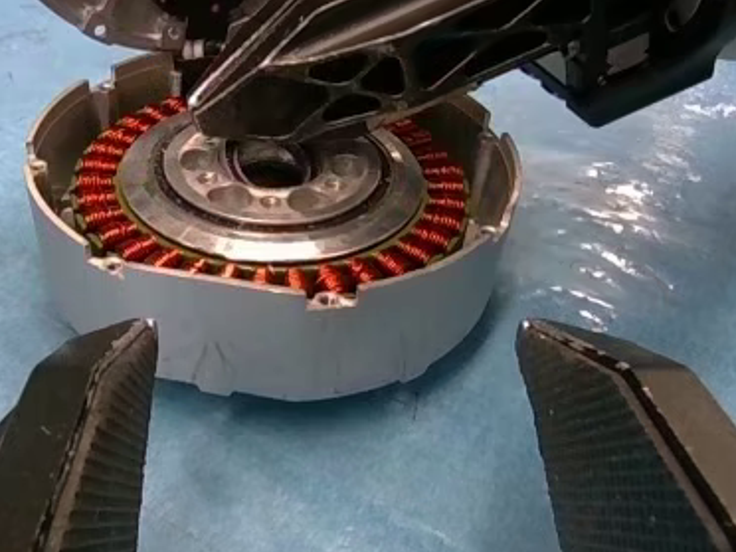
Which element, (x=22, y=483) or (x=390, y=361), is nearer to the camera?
(x=22, y=483)

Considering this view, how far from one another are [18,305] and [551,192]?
0.460ft

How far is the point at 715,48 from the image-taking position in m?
0.136

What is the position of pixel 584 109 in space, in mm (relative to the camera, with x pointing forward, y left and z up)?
(145, -39, 30)

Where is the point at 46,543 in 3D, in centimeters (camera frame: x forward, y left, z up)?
(6.1, 2.6, -2.2)

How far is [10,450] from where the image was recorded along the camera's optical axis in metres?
0.068

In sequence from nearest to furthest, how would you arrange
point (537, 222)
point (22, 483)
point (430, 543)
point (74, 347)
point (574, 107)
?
point (22, 483) < point (74, 347) < point (430, 543) < point (574, 107) < point (537, 222)

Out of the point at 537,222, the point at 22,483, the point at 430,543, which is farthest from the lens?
the point at 537,222

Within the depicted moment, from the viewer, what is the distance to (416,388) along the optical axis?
0.503ft

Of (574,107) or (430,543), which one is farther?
(574,107)

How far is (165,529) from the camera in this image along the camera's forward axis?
12.2cm

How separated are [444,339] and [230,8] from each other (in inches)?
3.53

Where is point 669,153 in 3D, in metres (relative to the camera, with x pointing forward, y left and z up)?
(0.240, -0.088, 0.036)

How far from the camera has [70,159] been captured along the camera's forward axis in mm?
156

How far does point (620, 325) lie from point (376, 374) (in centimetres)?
7.0

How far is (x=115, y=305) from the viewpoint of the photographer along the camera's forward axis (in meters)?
0.125

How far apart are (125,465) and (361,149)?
8.7 centimetres

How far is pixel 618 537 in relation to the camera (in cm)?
8.0

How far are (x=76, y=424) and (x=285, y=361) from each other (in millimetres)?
55

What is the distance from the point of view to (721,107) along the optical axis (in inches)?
10.38

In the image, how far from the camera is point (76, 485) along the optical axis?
0.067m

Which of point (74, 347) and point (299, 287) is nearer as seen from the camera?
point (74, 347)

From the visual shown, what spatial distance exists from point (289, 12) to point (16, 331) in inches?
3.24
